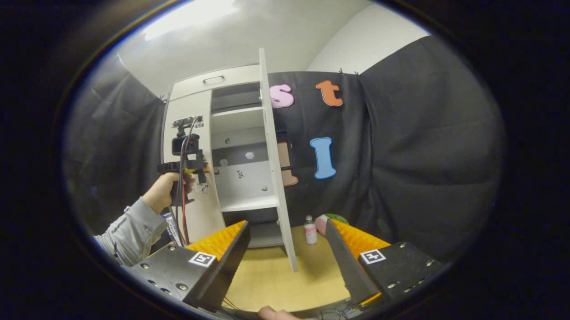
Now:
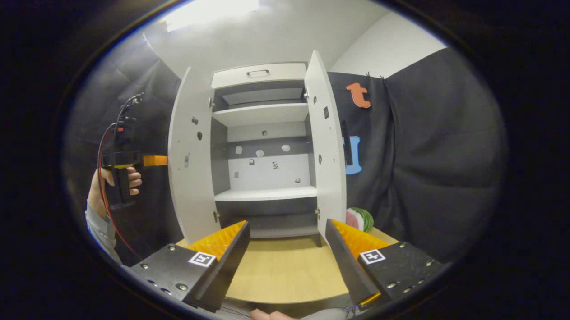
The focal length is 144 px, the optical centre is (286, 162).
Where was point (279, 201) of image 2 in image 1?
[248, 210]
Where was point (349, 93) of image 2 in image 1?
[318, 91]
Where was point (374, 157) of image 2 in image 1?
[349, 158]
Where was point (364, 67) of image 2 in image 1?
[339, 64]
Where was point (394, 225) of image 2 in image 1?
[379, 227]
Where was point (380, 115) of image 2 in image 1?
[354, 113]
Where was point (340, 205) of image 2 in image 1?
[284, 221]
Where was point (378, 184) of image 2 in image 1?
[356, 186]
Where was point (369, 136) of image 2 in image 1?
[342, 136]
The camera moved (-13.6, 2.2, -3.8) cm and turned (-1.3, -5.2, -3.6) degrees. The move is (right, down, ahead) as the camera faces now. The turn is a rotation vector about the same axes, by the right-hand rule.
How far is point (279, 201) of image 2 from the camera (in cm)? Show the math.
In image 1: (248, 210)
Lens distortion: too large to triangulate
Depth by eye ~ 92.5 cm
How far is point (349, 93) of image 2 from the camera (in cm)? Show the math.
In image 1: (318, 91)
Lens distortion: too large to triangulate
Depth by eye ~ 98.0 cm
